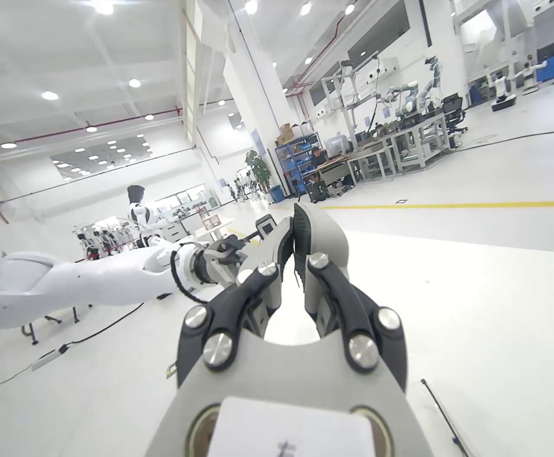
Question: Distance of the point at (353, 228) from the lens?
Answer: 242.0 centimetres.

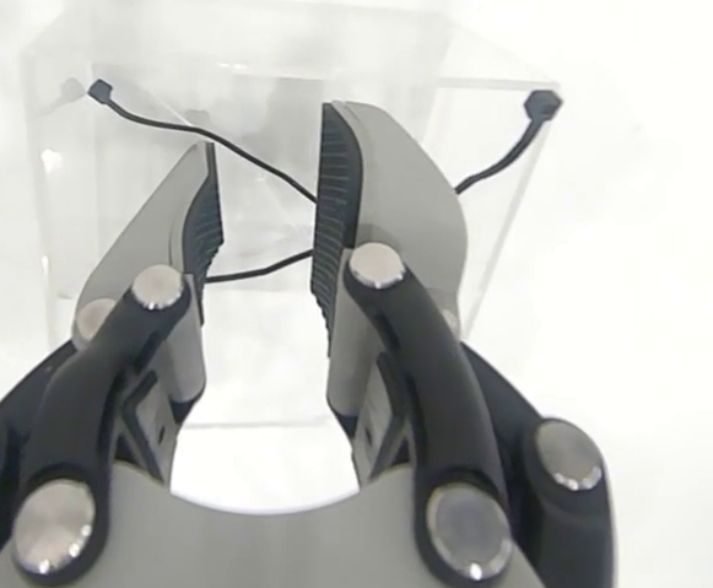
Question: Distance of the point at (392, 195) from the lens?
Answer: 10.0 centimetres.

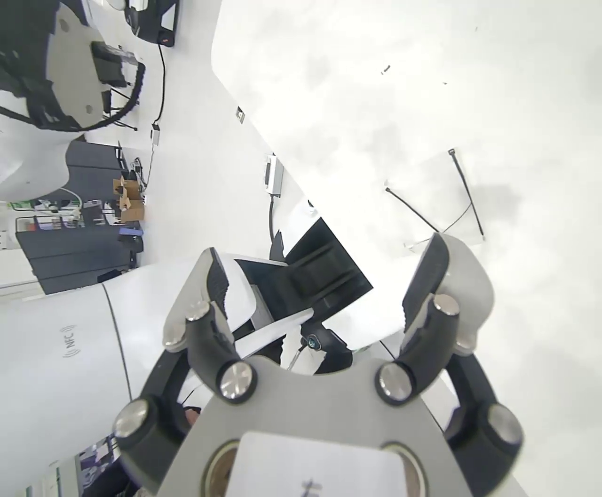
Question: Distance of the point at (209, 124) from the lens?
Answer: 197.5 centimetres.

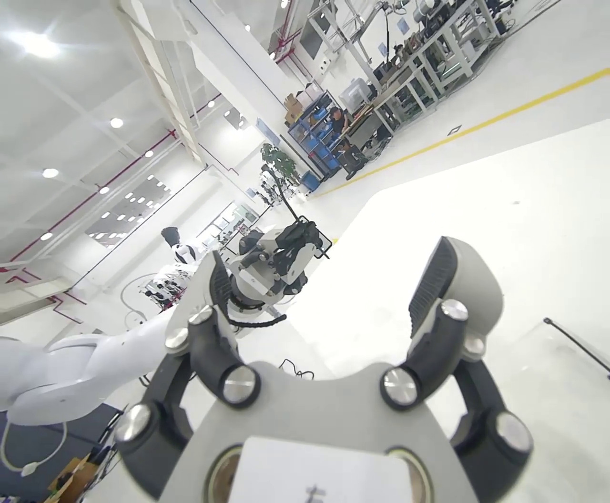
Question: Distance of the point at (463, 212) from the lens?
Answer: 43.8 centimetres.

